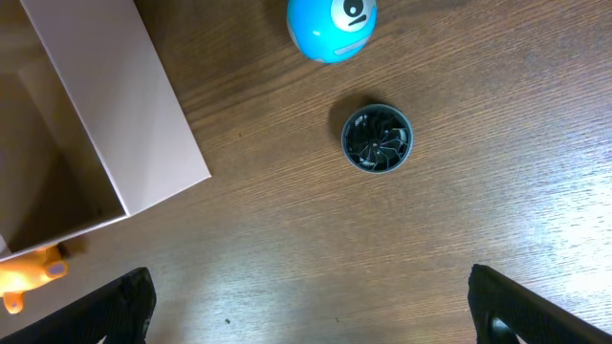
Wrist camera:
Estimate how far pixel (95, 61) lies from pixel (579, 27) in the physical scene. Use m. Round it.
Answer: 0.34m
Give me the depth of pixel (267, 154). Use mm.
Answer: 292mm
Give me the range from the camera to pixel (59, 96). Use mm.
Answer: 344mm
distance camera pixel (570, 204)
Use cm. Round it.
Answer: 23cm
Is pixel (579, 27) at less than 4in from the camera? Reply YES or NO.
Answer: NO
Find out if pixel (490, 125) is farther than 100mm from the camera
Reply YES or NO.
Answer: YES
